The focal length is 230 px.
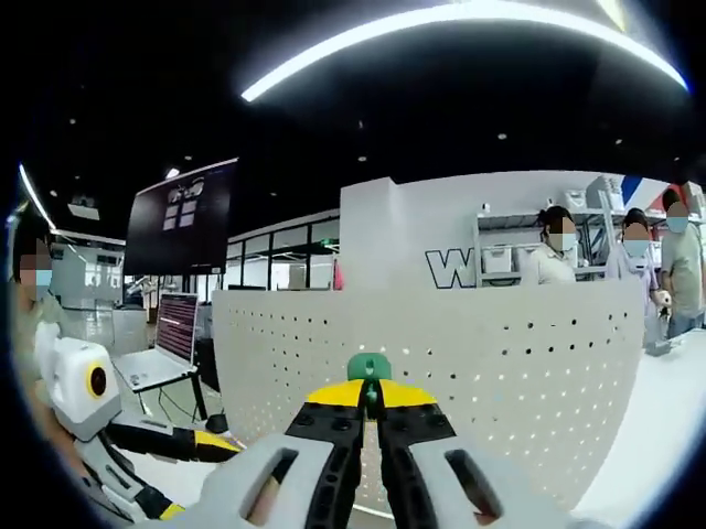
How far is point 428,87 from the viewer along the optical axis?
5.093ft

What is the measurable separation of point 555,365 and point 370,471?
27.0cm

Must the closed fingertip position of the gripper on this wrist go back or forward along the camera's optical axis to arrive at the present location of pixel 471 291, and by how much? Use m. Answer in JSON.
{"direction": "forward", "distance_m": 0.083}

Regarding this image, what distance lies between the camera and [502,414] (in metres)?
0.18

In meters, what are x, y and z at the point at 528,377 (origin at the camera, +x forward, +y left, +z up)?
(0.174, -0.163, -0.107)

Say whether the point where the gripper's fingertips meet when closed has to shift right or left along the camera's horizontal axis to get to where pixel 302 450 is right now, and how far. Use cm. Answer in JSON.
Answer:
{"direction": "left", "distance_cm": 2.9}

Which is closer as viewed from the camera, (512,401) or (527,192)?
(512,401)

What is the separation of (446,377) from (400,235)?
105.50 inches

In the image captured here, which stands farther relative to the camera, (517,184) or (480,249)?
(517,184)

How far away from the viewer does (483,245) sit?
2352 millimetres

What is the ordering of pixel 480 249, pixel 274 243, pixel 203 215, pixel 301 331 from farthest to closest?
pixel 274 243, pixel 480 249, pixel 203 215, pixel 301 331

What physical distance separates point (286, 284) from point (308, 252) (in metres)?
0.81

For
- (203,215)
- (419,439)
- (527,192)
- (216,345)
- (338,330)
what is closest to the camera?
(419,439)

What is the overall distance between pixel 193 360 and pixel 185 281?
0.30 meters

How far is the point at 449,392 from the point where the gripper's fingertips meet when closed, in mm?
133

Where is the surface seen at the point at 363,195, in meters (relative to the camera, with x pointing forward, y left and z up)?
(2.965, 0.035, 0.987)

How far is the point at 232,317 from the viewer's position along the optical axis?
14.92 inches

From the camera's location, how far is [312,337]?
0.29 meters

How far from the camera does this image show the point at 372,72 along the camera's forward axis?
1458 mm

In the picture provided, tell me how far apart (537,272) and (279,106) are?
8.425 feet

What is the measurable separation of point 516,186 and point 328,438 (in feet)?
9.91

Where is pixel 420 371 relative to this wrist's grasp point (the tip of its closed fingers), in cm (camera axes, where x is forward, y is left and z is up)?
(9.7, -4.6, -5.1)

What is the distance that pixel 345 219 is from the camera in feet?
9.97

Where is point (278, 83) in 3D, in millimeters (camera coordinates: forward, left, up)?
(1189, 631, 1353)

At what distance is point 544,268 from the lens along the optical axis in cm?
100.8

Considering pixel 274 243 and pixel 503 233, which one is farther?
pixel 274 243

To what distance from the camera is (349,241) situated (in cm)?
297.9
